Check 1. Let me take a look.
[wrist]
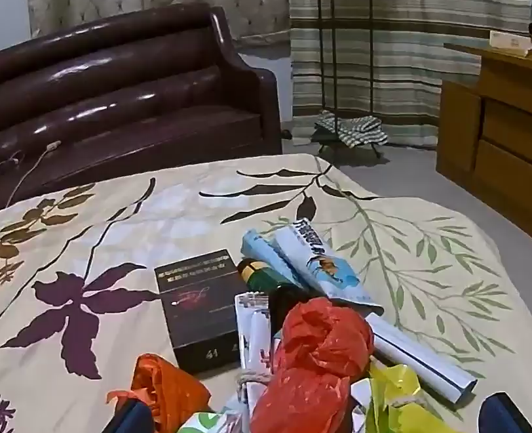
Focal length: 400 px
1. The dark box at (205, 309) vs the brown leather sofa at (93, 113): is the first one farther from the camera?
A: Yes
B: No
B: No
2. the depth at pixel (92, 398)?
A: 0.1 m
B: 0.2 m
B: 0.2 m
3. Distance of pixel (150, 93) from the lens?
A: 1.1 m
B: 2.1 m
B: 2.1 m
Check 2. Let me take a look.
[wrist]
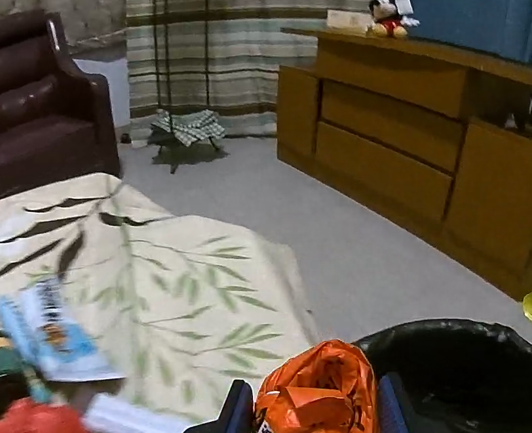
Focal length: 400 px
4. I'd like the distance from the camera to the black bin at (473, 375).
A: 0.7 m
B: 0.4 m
B: 0.4 m
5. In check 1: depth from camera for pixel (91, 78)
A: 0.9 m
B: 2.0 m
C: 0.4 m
B: 2.0 m
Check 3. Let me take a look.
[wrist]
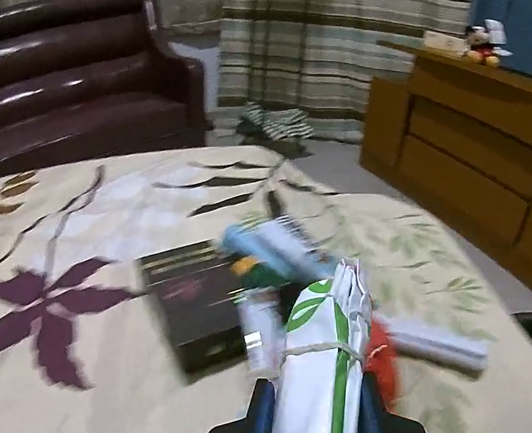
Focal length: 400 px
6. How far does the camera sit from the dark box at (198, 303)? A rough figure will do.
0.2 m.
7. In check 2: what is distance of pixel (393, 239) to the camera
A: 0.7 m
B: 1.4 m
B: 1.4 m
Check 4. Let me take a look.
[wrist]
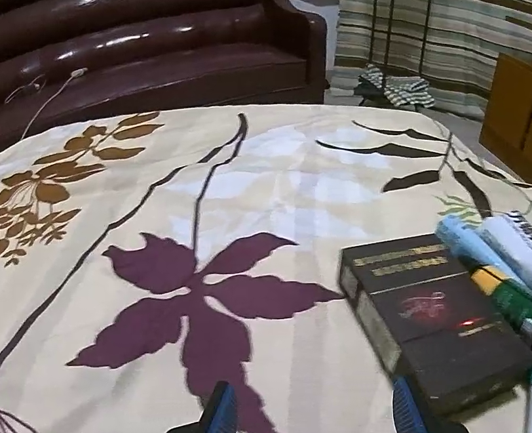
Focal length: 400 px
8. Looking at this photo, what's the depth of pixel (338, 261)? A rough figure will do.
0.2 m.
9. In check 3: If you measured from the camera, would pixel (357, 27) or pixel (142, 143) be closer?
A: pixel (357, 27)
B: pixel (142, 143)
B: pixel (142, 143)
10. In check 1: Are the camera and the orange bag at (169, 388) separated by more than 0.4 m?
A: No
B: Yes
A: No
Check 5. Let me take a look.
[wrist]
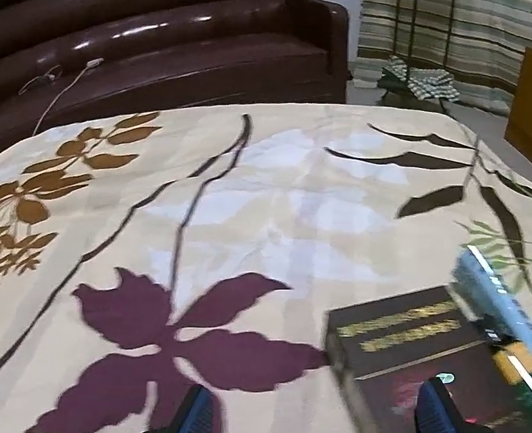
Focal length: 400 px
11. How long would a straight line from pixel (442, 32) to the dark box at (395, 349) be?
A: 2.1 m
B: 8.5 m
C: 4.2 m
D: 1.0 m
A: 2.1 m
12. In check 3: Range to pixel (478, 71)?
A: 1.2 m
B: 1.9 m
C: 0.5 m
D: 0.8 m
A: 1.2 m
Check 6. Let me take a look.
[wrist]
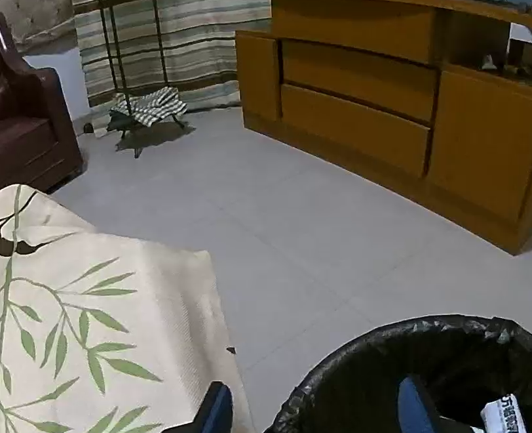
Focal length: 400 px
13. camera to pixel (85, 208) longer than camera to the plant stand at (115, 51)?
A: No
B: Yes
A: No
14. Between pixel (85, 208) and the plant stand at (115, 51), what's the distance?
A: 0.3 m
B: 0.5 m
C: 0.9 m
C: 0.9 m
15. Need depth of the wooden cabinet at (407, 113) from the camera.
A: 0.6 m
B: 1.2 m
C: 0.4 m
B: 1.2 m
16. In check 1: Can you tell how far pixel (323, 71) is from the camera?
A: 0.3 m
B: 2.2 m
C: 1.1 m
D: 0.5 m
B: 2.2 m
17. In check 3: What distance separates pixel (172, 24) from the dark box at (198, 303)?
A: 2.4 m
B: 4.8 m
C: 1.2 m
A: 2.4 m
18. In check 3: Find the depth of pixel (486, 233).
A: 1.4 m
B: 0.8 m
A: 1.4 m
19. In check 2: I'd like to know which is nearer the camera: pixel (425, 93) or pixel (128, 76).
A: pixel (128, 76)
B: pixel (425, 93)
B: pixel (425, 93)
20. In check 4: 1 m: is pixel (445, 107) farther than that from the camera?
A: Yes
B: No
A: Yes
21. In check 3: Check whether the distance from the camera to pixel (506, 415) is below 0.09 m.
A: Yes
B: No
B: No
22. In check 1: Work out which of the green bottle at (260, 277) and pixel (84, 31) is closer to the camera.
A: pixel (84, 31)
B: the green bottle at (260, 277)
B: the green bottle at (260, 277)
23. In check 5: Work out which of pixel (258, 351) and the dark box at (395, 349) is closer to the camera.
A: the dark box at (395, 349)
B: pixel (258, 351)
A: the dark box at (395, 349)
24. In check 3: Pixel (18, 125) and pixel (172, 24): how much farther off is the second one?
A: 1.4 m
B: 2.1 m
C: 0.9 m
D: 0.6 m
D: 0.6 m
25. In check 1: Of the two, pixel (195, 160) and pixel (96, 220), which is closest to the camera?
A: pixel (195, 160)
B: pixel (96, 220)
B: pixel (96, 220)
